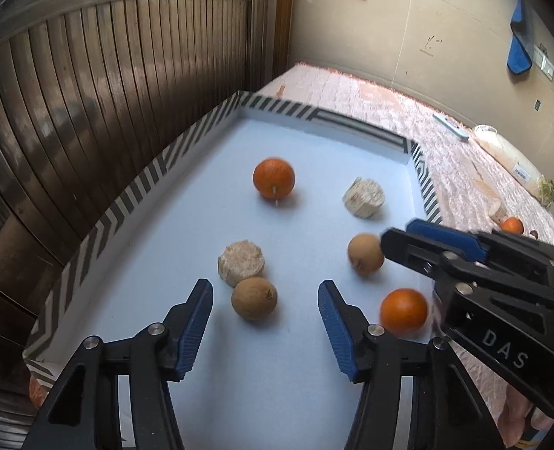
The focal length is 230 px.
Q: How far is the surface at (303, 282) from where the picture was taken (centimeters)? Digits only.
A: 14.6
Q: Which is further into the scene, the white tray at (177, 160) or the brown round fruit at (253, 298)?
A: white tray
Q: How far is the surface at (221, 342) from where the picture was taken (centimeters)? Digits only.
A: 11.7
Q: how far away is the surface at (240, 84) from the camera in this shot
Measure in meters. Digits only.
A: 0.529
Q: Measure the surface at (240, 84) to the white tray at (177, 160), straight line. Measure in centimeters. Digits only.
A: 47.1
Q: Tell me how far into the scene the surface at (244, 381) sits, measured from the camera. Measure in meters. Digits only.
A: 0.105
